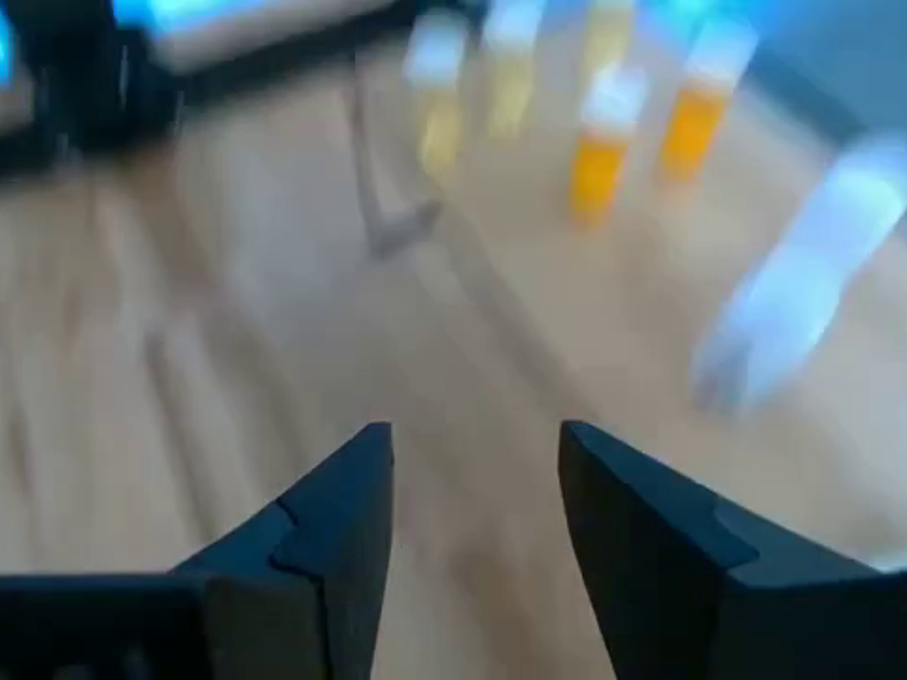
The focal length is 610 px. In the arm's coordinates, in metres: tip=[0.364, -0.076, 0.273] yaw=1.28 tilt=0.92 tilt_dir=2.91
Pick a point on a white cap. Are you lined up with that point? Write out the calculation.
White cap: at (615, 101)
Where the gripper would land if lowered straight down: (483, 635)
Gap right in the image: about 0.064 m
Gap up in the image: about 0.187 m
Image right, in the arm's axes = (cos(yaw), sin(yaw)) = (cos(1.28), sin(1.28)) = (0.287, 0.958)
Image up, in the arm's axes = (-sin(yaw), cos(yaw)) = (-0.958, 0.287)
Move = gap right * image right + gap up * image up = 0.064 * (0.287, 0.958) + 0.187 * (-0.958, 0.287) = (-0.161, 0.115) m
New position = tip + move = (0.364, -0.076) + (-0.161, 0.115) = (0.203, 0.039) m
Distance to move = sqrt((-0.161)^2 + 0.115^2) = 0.198 m
Lined up (within 0.02 m)? 0.198 >= 0.02, so no
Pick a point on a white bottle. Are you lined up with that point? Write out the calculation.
White bottle: at (762, 339)
Where the gripper would land if lowered straight down: (483, 635)
Gap right in the image: about 0.104 m
Gap up in the image: about 0.077 m
Image right, in the arm's axes = (cos(yaw), sin(yaw)) = (cos(1.28), sin(1.28)) = (0.287, 0.958)
Image up, in the arm's axes = (-sin(yaw), cos(yaw)) = (-0.958, 0.287)
Move = gap right * image right + gap up * image up = 0.104 * (0.287, 0.958) + 0.077 * (-0.958, 0.287) = (-0.044, 0.122) m
New position = tip + move = (0.364, -0.076) + (-0.044, 0.122) = (0.320, 0.046) m
Distance to move = sqrt((-0.044)^2 + 0.122^2) = 0.130 m
Lined up (within 0.02 m)? 0.130 >= 0.02, so no
